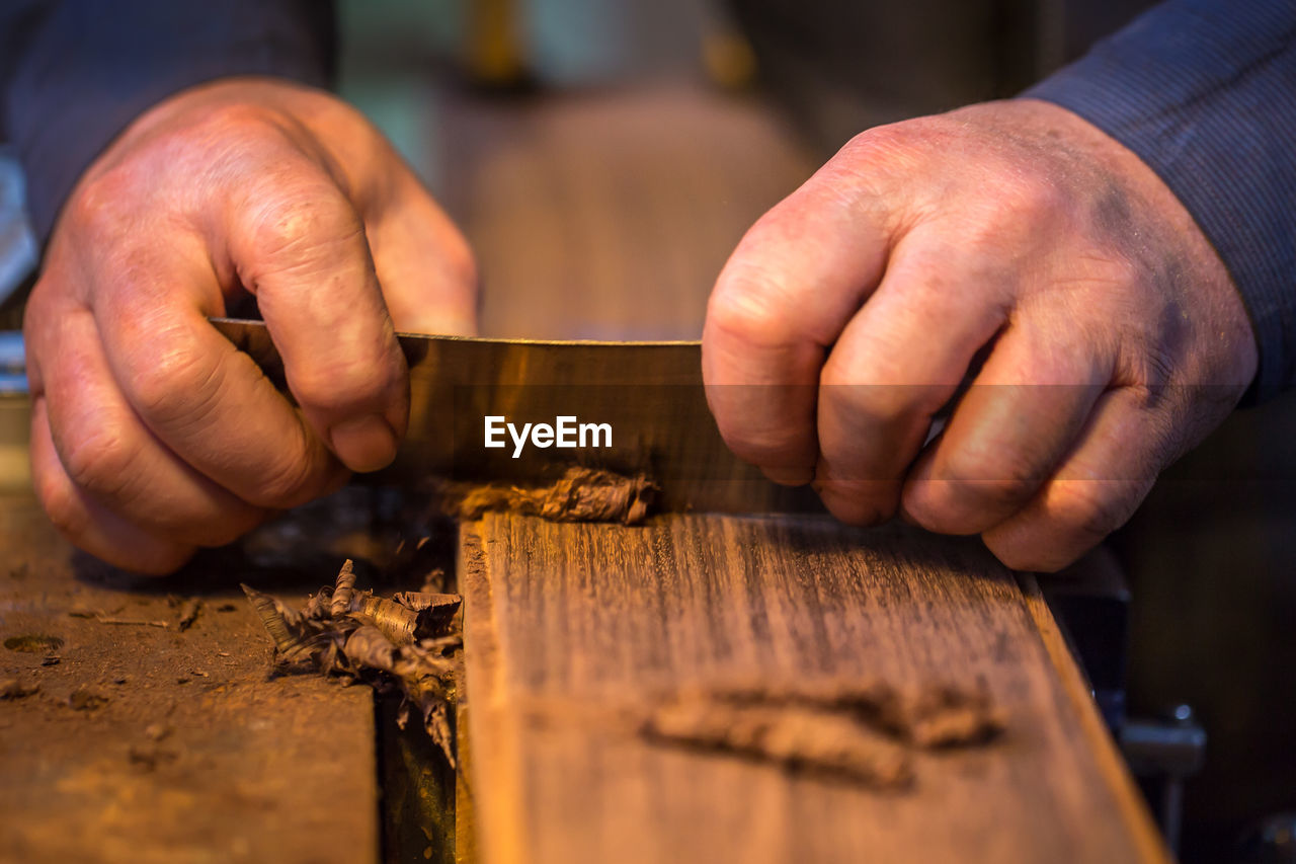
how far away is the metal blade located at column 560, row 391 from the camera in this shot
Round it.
~29 centimetres
